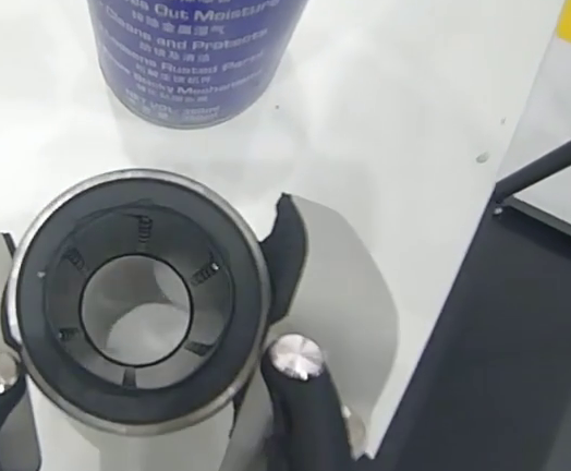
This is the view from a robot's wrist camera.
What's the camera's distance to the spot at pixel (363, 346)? 4.0 inches
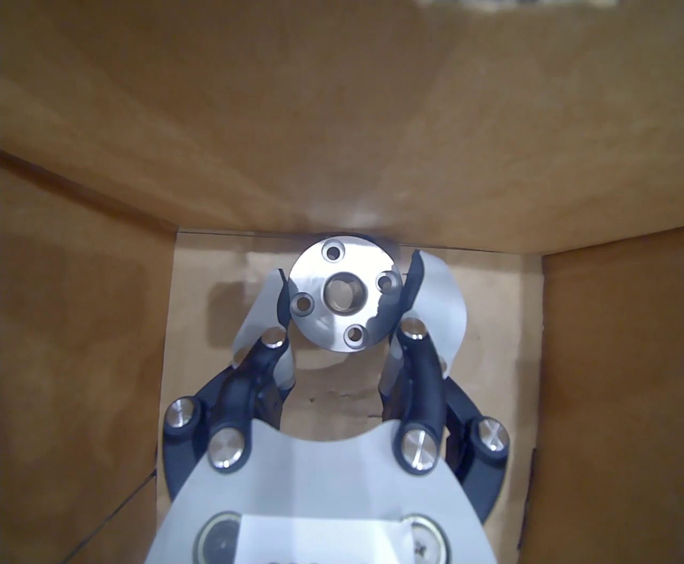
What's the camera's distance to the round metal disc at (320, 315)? 4.6 inches
